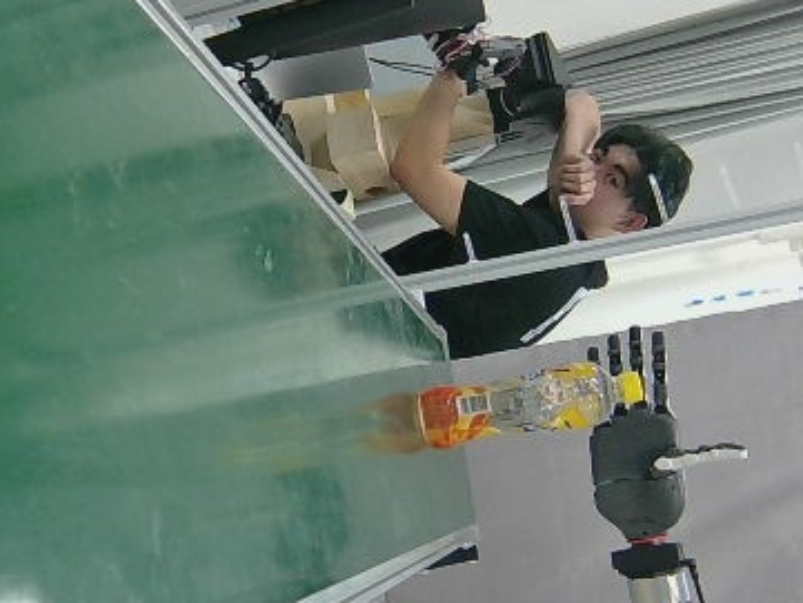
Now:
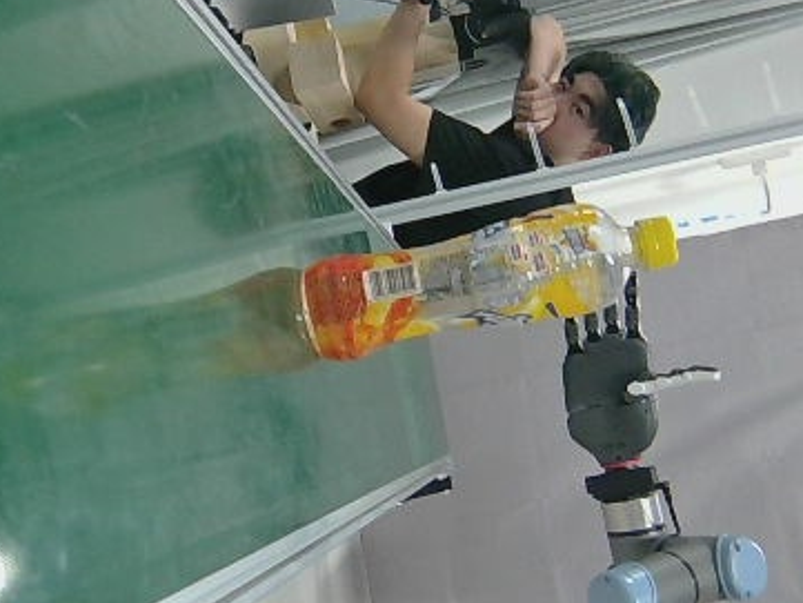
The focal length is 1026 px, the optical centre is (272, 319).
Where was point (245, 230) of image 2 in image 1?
[276, 294]
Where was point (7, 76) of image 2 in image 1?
[56, 144]
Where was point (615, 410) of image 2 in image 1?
[641, 485]
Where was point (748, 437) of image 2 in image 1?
[779, 516]
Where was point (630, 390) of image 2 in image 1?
[657, 465]
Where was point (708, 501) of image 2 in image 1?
[738, 582]
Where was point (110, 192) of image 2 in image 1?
[147, 255]
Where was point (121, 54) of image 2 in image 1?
[162, 124]
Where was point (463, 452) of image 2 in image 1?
[490, 522]
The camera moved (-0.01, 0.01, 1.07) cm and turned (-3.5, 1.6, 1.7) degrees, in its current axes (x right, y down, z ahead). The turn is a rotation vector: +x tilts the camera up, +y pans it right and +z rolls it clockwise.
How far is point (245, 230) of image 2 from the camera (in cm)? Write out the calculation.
In image 1: (276, 294)
Lens distortion: small
Corrected for the turn = (276, 294) rotated by (3.5, -1.6, -1.7) degrees = (246, 231)
Disparity in x = 246 - 245 = 1 px, too small to triangulate
Depth by eye ≈ 52.1 cm
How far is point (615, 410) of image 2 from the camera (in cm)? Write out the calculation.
In image 1: (641, 485)
Lens distortion: small
Corrected for the turn = (641, 485) rotated by (3.5, -1.6, -1.7) degrees = (610, 410)
Disparity in x = 610 - 615 = -5 px, too small to triangulate
Depth by eye ≈ 130.1 cm
